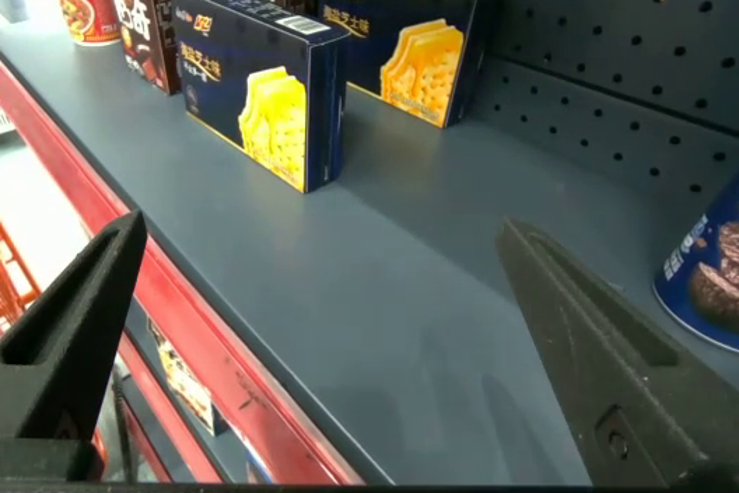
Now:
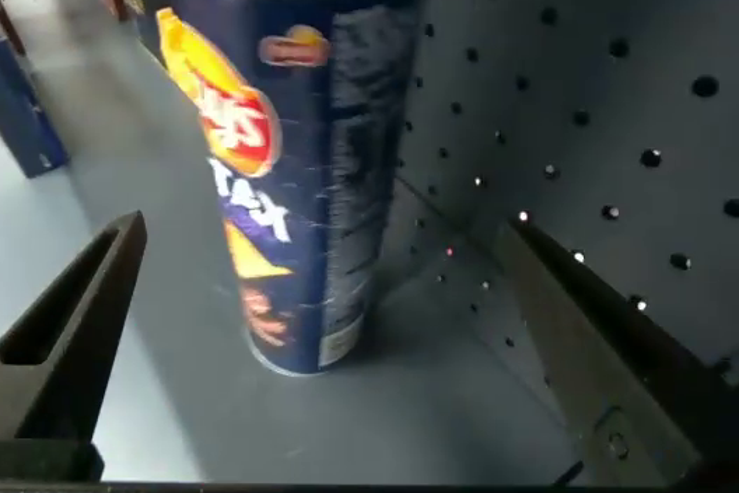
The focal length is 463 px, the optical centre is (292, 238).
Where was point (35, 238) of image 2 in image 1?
[367, 238]
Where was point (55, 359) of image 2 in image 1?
on the gripper
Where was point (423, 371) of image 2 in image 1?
out of view
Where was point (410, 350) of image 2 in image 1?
out of view
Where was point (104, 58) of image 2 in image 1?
hidden
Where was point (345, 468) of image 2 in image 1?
out of view
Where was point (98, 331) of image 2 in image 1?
on the gripper
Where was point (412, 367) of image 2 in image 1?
out of view
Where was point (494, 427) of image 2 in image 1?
out of view
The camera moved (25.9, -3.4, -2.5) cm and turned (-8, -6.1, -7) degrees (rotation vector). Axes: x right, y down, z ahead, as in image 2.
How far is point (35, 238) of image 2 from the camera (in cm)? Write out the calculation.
In image 1: (367, 238)
Lens distortion: small
With the camera's turn undone = (367, 238) rotated by (8, 6.1, 7) degrees = (423, 185)
Parallax in x = 423 - 35 = 388 px
Pixels from centre = 423 - 292 = 131 px
Depth = (focal length · move right - pixels from centre · move ahead) / parallax = (463 · 25.9 - 131 · (-2.5)) / 388 = (11991.7 - (-327.5)) / 388 = 12319.2 / 388 = 31.8 cm
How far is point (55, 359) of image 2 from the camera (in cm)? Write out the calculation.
In image 1: it moves with the camera, so can't triangulate
Estimated depth ≈ 7.5 cm
